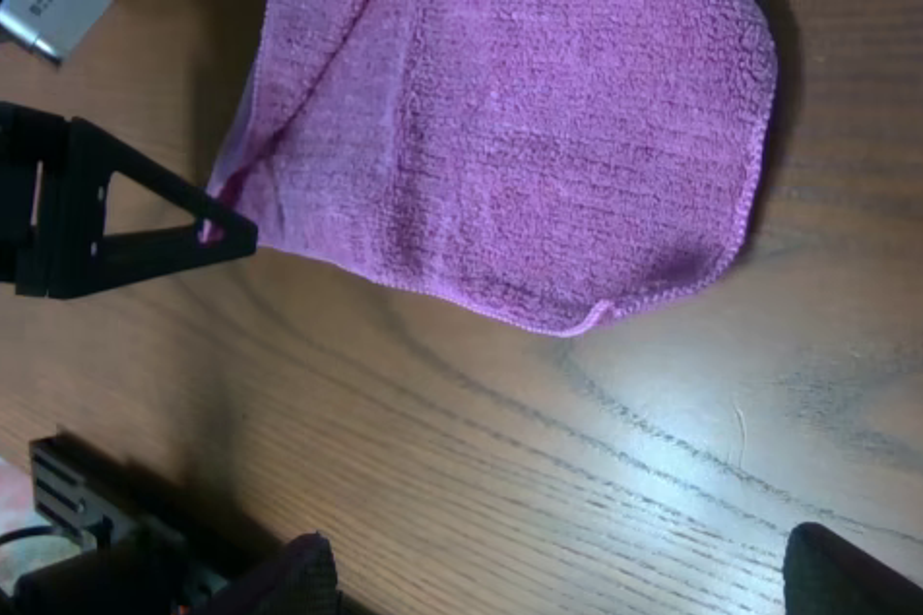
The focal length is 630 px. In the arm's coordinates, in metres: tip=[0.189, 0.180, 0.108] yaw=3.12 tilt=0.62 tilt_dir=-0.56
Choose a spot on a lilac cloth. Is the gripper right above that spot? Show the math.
Lilac cloth: pixel (495, 148)
Spot straight below the gripper: (753, 416)
Gap right in the picture ≈ -0.096 m
Gap up in the picture ≈ 0.090 m
Picture right, in the arm's axes = (cos(yaw), sin(yaw)) = (cos(3.12), sin(3.12)) = (-1.000, 0.022)
Picture up, in the arm's axes = (-sin(yaw), cos(yaw)) = (-0.022, -1.000)
Move = gap right * picture right + gap up * picture up = -0.096 * (-1.000, 0.022) + 0.090 * (-0.022, -1.000) = (0.094, -0.092) m
Goal = tip + move = (0.189, 0.180) + (0.094, -0.092) = (0.283, 0.088) m
Distance to move = sqrt(0.094^2 + (-0.092)^2) = 0.132 m
Lined up (within 0.02 m)? 0.132 >= 0.02, so no
